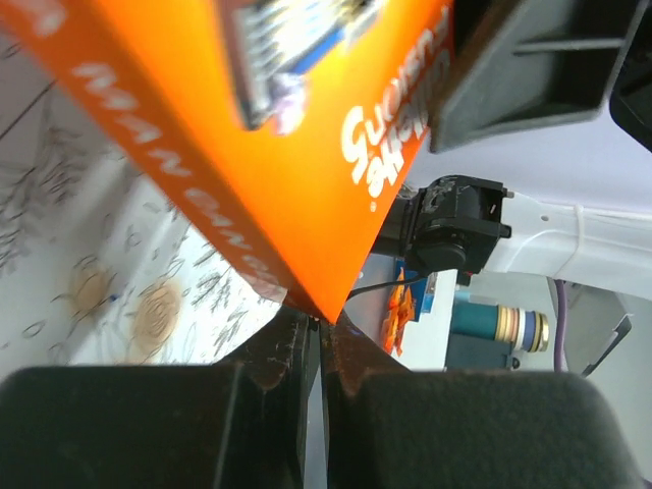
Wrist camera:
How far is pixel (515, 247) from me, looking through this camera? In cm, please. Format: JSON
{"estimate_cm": 34.6}
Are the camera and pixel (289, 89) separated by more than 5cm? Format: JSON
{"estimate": true}
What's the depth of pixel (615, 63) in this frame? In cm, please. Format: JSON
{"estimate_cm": 12.5}
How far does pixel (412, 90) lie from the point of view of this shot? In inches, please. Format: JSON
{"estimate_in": 4.3}
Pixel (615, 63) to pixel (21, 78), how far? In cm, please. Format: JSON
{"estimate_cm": 17.5}
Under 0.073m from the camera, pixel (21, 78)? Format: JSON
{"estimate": false}
